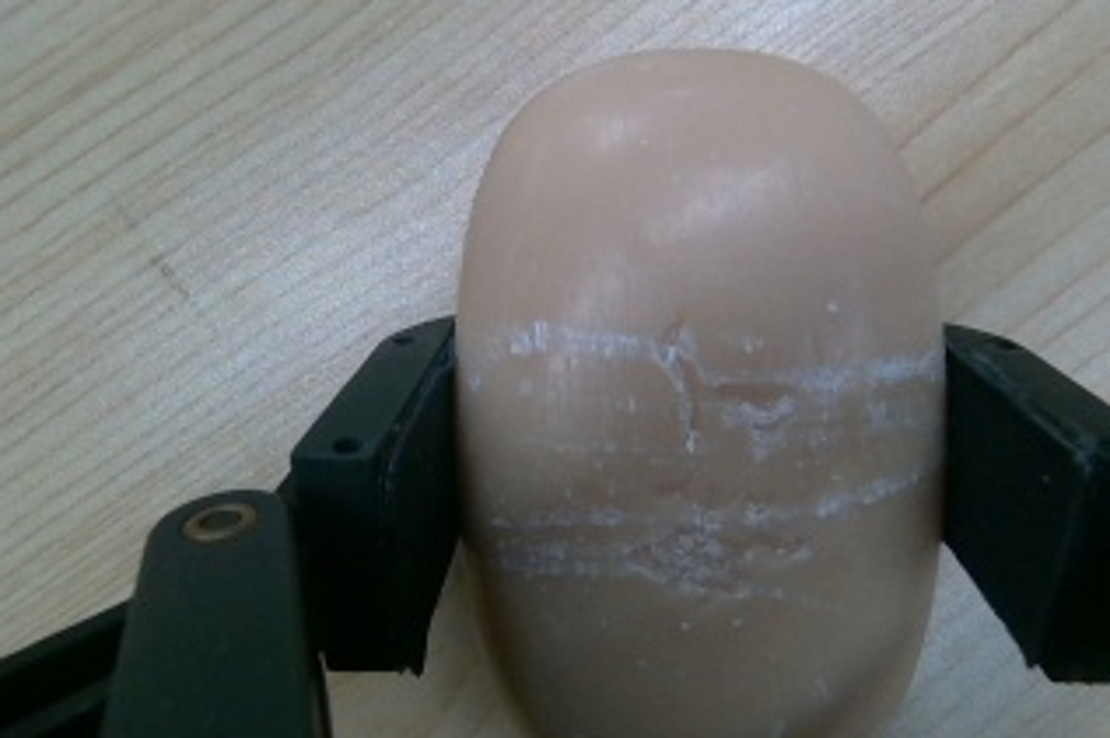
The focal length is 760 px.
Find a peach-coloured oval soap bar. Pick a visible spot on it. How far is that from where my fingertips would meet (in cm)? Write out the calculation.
Where the fingertips would meet: at (681, 414), depth ≈ 11.4 cm
Peach-coloured oval soap bar: at (702, 323), depth ≈ 7.3 cm
Ahead = object depth - fingertip depth = 7.3 - 11.4 = -4.1 cm
Right of the fingertips ≈ -0.1 cm
Down from the fingertips ≈ -1.1 cm
Straight-line distance = sqrt(ahead^2 + right^2 + down^2) = sqrt((-4.1)^2 + (-0.1)^2 + (-1.1)^2) = 4.2 cm
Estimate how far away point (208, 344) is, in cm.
10.6
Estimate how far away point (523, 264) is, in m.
0.078
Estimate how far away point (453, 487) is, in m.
0.087
